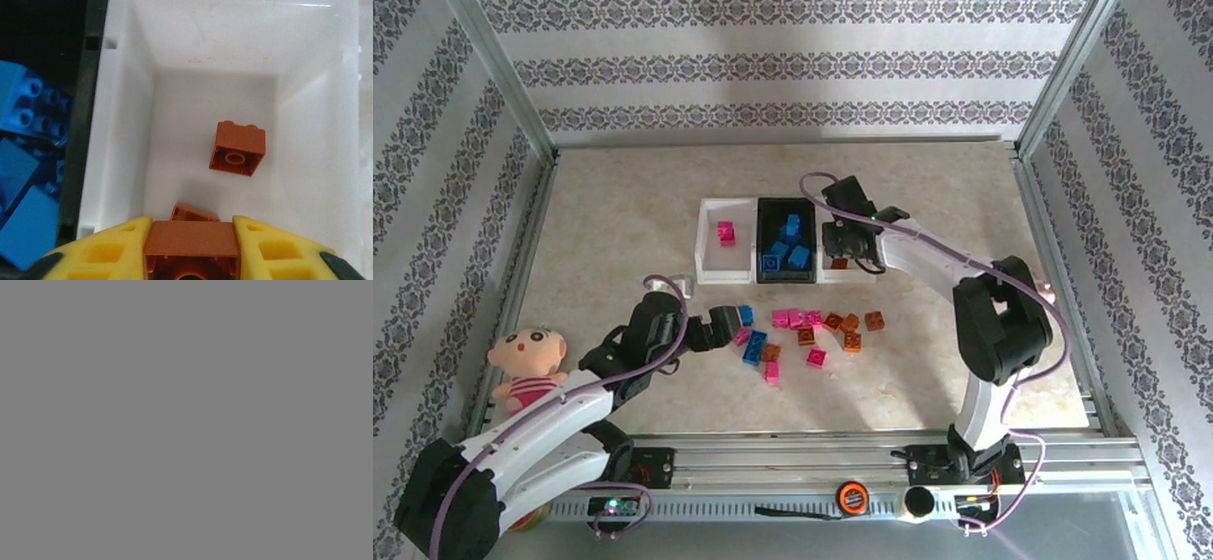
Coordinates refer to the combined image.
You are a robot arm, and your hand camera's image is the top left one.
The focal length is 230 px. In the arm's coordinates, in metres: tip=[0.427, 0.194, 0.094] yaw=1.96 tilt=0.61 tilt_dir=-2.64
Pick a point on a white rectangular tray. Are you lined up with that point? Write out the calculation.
White rectangular tray: pixel (309, 87)
Spot straight below the gripper: (188, 228)
Gap right in the picture ≈ 0.067 m
Gap up in the picture ≈ 0.072 m
Picture right, in the arm's axes = (cos(yaw), sin(yaw)) = (cos(1.96), sin(1.96)) = (-0.379, 0.925)
Picture up, in the arm's axes = (-sin(yaw), cos(yaw)) = (-0.925, -0.379)
Move = gap right × picture right + gap up × picture up = 0.067 × (-0.379, 0.925) + 0.072 × (-0.925, -0.379) = (-0.092, 0.035) m
New position = tip + move = (0.427, 0.194) + (-0.092, 0.035) = (0.335, 0.229) m
Distance to move = √((-0.092)² + 0.035²) = 0.098 m
Lined up (within 0.02 m)? 0.098 ≥ 0.02, so no
